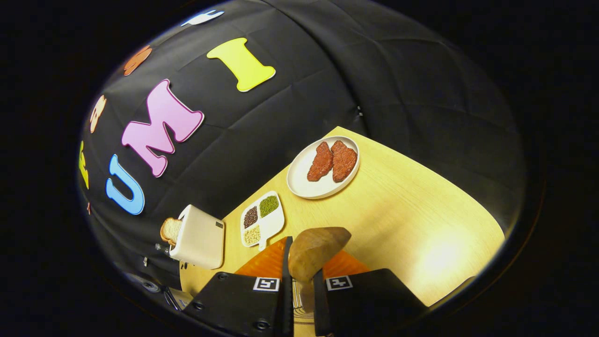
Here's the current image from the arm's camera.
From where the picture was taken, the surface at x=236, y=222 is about 45.1 centimeters away.
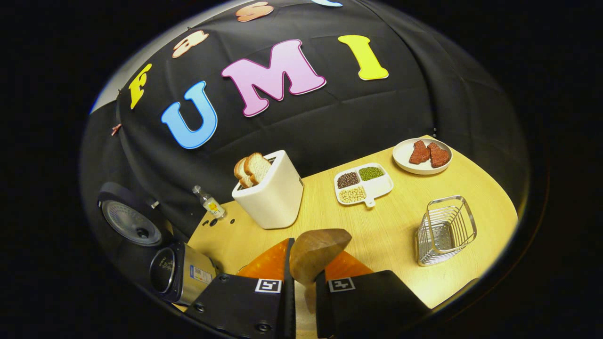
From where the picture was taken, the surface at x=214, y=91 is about 46.5 centimeters away.
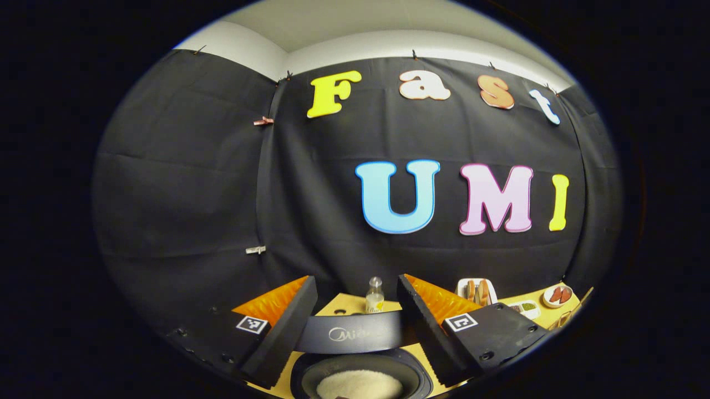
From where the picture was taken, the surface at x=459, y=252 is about 58.3 centimeters away.
